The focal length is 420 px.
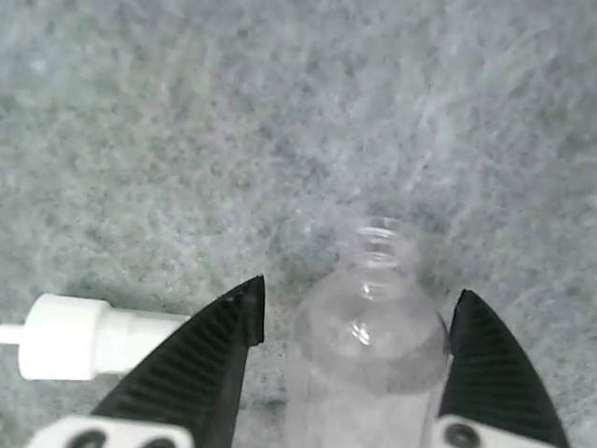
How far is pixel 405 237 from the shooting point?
0.132 meters

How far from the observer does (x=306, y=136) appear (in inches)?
4.75

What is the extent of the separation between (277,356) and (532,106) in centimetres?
11.0

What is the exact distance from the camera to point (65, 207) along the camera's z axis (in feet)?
0.407

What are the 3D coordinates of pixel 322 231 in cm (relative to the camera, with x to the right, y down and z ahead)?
(0.7, 0.2, 13.0)

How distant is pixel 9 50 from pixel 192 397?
0.322 ft

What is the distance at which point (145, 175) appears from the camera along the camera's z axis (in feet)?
0.400

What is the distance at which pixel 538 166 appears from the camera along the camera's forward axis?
12.8cm

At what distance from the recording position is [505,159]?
12.7 cm

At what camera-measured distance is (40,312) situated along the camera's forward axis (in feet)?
0.402

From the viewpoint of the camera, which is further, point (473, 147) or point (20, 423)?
point (20, 423)

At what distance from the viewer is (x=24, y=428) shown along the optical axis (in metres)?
0.148

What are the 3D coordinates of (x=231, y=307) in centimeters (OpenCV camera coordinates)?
(-1.8, 2.3, 11.5)

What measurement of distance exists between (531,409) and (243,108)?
97 millimetres

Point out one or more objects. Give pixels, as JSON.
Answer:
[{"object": "clear bottle", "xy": [370, 329]}]

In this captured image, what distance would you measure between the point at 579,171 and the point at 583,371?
78 mm

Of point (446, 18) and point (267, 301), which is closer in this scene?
point (446, 18)

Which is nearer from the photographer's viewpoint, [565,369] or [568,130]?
[568,130]
